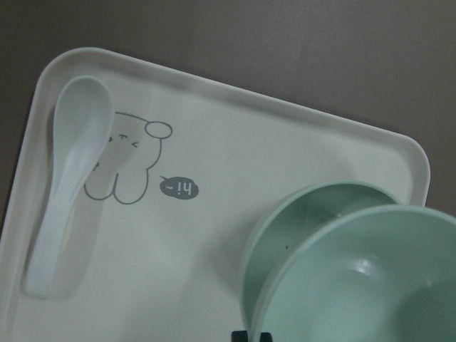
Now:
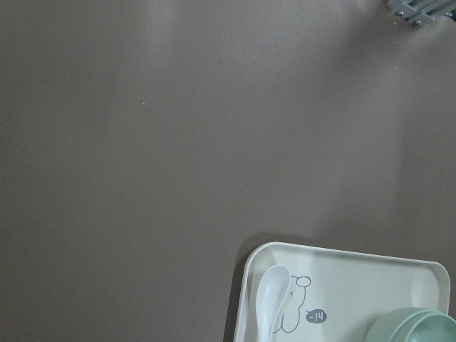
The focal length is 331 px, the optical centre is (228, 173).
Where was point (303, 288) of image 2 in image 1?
[158, 140]
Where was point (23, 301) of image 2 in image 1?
out of view
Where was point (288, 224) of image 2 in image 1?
[135, 35]
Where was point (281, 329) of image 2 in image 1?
[111, 196]
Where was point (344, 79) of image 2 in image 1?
out of view
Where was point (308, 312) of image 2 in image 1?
[164, 179]
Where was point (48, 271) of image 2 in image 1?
out of view
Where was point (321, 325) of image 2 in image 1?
[187, 203]
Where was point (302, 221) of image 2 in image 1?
[163, 35]
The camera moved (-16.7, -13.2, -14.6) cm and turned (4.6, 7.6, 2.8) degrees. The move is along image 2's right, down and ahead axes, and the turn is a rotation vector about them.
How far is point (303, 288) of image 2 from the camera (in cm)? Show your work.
Match in image 1: (158, 140)
Lens distortion: small
With the camera's turn undone = (158, 140) rotated by (-4.6, -7.6, -2.8) degrees = (110, 171)
Shift in x = 110 - 303 = -193 px
Pixels from centre = 110 - 228 = -118 px
Depth = (focal length * move right - pixels from centre * move ahead) / shift = (331 * (-16.7) - (-118) * (-14.6)) / (-193) = (-5527.7 - 1722.8) / (-193) = -7250.5 / (-193) = 37.6 cm
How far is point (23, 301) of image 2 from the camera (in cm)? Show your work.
Match in image 1: out of view, so can't triangulate
Depth ≈ 28.0 cm
